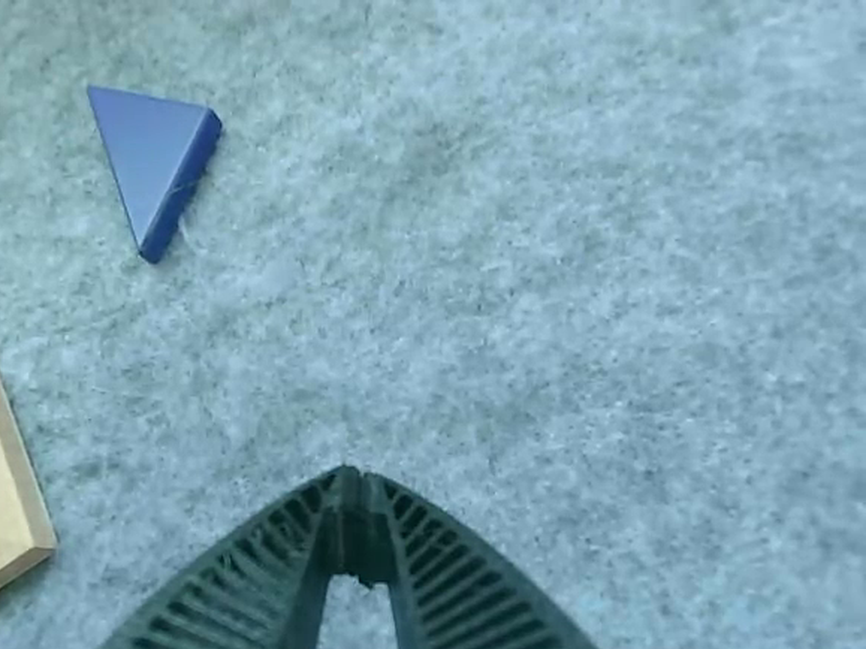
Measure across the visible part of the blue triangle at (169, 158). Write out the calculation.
Actual size: about 3.0 cm
Endpoints: (115, 176), (216, 144)
Size in the image = sqrt((216 - 115)^2 + (176 - 144)^2) = 106 px
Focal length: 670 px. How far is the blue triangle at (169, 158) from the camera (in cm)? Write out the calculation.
Depth = focal length * actual size / size in the image = 670 * 3.0 / 106 = 19.0 cm
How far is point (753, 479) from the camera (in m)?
0.139
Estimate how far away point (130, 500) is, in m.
0.169
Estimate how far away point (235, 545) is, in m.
0.104
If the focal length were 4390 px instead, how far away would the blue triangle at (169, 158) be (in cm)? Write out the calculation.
Depth = focal length * actual size / size in the image = 4390 * 3.0 / 106 = 124.2 cm
